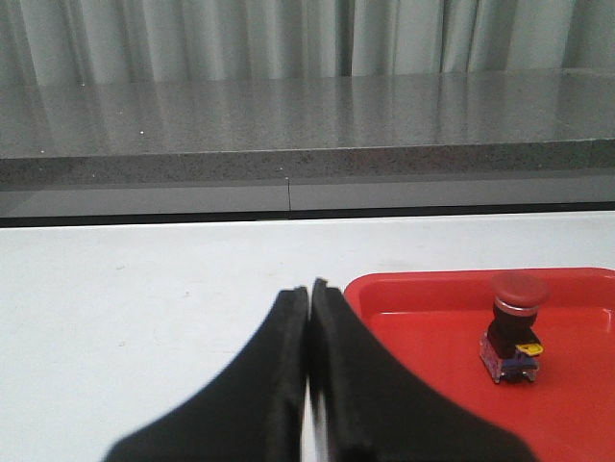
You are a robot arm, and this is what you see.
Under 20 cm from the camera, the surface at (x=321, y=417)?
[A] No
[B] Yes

B

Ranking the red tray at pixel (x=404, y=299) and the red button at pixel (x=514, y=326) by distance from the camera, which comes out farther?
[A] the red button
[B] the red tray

B

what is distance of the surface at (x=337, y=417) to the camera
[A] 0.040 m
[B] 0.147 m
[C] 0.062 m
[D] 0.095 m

C

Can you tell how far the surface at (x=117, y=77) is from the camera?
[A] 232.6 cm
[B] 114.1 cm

B

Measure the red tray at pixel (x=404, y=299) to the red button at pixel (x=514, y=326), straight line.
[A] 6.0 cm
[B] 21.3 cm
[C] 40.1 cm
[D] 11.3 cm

D

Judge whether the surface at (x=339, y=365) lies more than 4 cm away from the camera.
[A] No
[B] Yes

B

